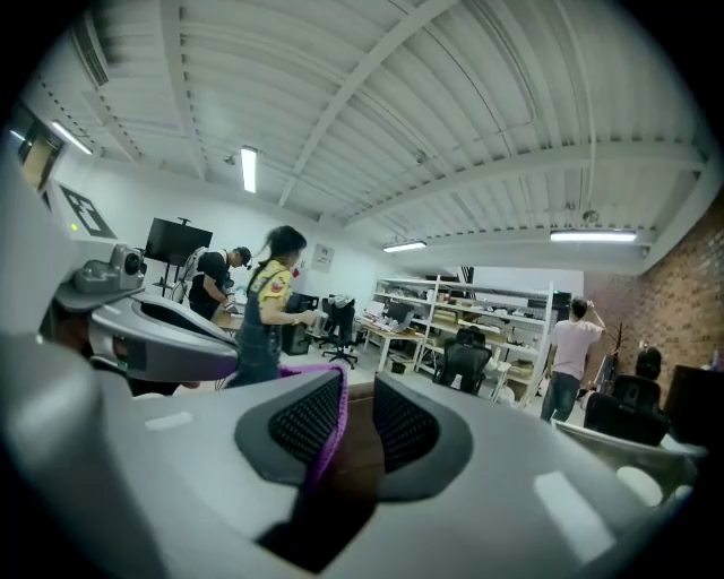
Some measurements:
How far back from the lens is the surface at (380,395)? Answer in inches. 3.4 in
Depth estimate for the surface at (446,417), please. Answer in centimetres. 5.4 cm
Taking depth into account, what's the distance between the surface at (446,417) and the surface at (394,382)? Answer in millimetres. 36 mm
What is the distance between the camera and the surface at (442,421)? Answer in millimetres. 52 mm
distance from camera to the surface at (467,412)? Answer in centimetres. 5.5 cm
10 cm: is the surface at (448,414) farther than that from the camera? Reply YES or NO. NO
